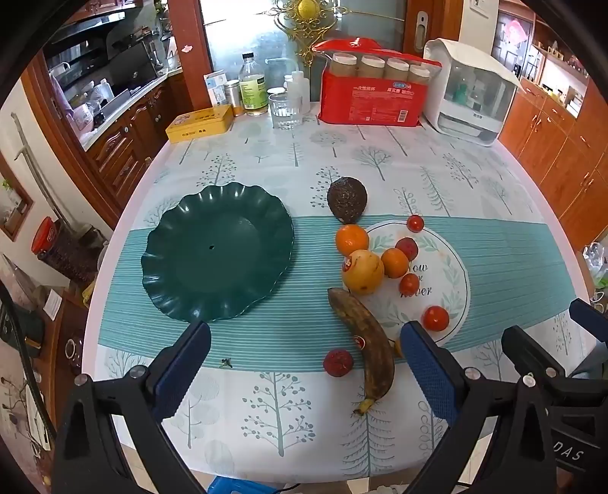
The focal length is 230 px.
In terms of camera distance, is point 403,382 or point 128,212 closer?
point 403,382

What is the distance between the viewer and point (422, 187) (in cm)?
40.1

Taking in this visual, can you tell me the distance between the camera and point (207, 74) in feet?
1.668

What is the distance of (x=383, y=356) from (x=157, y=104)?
7.029 feet

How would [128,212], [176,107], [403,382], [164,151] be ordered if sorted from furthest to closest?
[176,107] → [164,151] → [128,212] → [403,382]

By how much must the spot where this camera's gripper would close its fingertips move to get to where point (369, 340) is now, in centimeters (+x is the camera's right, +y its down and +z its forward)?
(7.2, 5.5, 10.6)

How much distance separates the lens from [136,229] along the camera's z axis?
0.373 m

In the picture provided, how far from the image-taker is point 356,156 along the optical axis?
1.478ft

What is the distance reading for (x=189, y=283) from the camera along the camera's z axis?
1.000 ft

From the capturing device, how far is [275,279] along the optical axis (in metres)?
0.284

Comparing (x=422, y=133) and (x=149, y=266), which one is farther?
(x=422, y=133)

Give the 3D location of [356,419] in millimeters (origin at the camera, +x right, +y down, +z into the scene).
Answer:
(61, 184, 215)

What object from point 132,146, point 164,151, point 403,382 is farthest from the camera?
point 132,146

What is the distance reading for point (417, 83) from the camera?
1.339 ft

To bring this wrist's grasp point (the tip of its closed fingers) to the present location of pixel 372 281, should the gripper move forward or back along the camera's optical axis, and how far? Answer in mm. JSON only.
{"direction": "forward", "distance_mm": 131}

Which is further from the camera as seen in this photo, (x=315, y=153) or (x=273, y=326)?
(x=315, y=153)

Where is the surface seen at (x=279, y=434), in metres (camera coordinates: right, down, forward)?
(-0.026, 0.200, 0.209)

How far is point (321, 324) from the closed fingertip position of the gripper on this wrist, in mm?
157

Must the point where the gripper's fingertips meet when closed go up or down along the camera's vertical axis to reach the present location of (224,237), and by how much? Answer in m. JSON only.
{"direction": "up", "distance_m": 0.065}

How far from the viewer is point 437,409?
6.3 centimetres

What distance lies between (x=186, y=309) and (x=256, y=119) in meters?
0.539

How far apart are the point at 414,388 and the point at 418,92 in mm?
628

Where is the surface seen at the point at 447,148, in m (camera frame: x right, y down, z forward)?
(0.386, -0.291, 0.485)

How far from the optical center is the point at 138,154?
1205 mm

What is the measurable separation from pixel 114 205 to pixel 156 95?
42.17 inches

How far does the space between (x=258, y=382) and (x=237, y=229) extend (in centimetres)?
22.4

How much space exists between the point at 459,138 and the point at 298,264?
638mm
